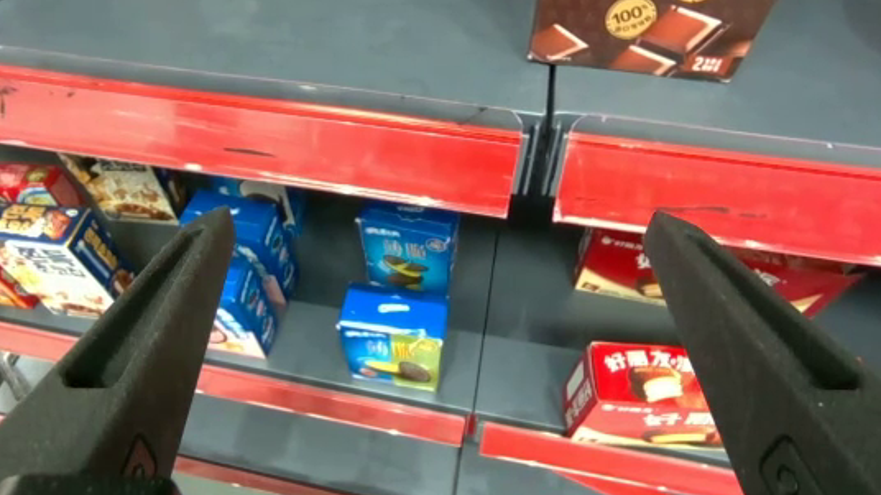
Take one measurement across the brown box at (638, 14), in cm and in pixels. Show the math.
True size ≈ 8.7 cm
Edge pixels: (536, 14), (768, 14)
Apparent size = 768 - 536 = 232 px
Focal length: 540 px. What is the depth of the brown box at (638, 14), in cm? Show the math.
Distance from the camera = focal length · true size / apparent size = 540 · 8.7 / 232 = 20.2 cm
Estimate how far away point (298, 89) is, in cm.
24.5
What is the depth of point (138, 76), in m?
0.26
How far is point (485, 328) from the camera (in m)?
0.62
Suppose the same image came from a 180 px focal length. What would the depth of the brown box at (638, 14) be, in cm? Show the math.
Distance from the camera = focal length · true size / apparent size = 180 · 8.7 / 232 = 6.7 cm
